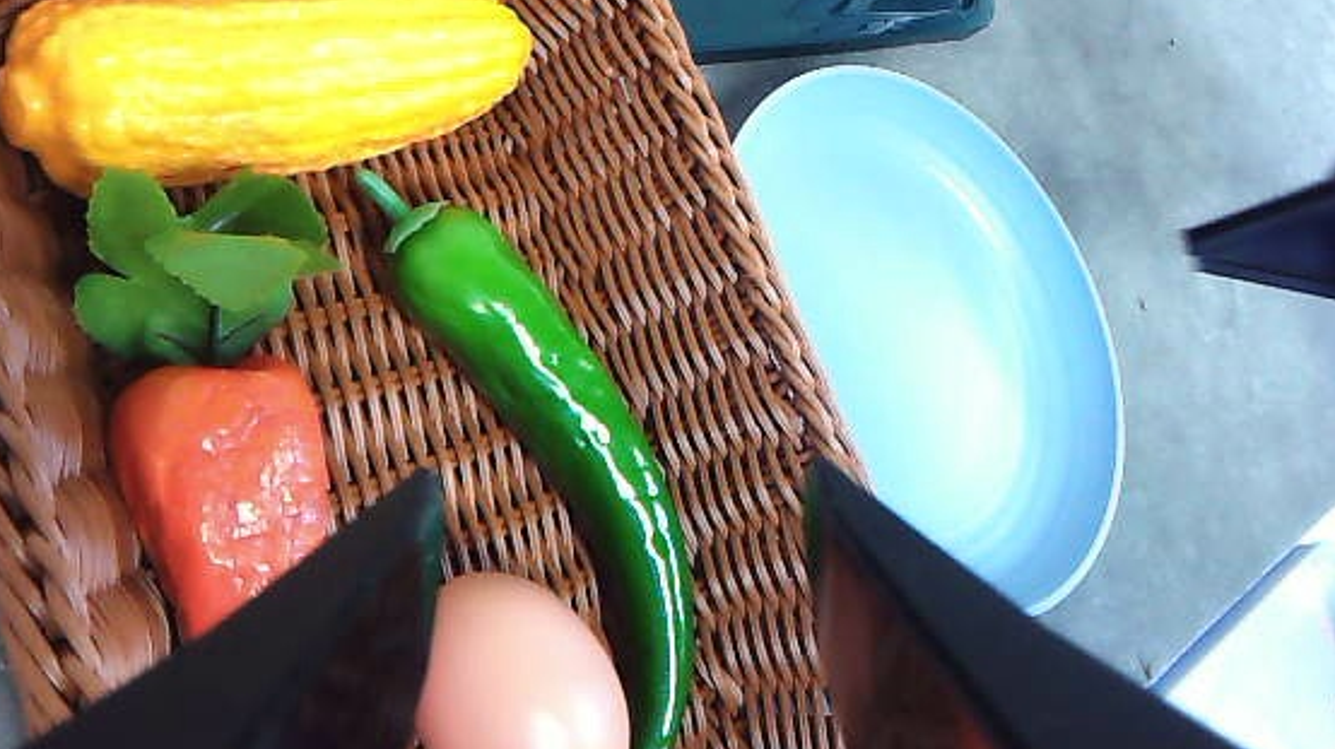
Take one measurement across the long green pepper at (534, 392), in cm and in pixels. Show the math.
Actual span ≈ 14.5 cm
Opposite edges: (451, 205), (681, 720)
Apparent span = √((681 - 451)² + (720 - 205)²) = 564 px
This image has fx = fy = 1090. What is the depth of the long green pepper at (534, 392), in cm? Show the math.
Distance from the camera = focal length × actual span / apparent span = 1090 × 14.5 / 564 = 28.0 cm
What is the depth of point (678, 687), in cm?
28.3
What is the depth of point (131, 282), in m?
0.22
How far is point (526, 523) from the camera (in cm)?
29.4
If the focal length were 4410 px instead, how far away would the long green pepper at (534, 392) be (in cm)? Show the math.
Distance from the camera = focal length × actual span / apparent span = 4410 × 14.5 / 564 = 113.4 cm
